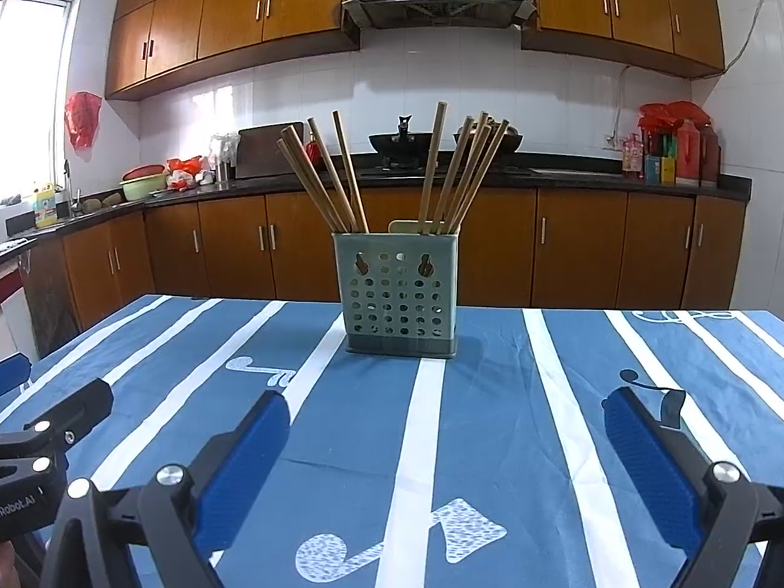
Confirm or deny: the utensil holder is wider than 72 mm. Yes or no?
yes
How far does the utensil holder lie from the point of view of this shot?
400 mm
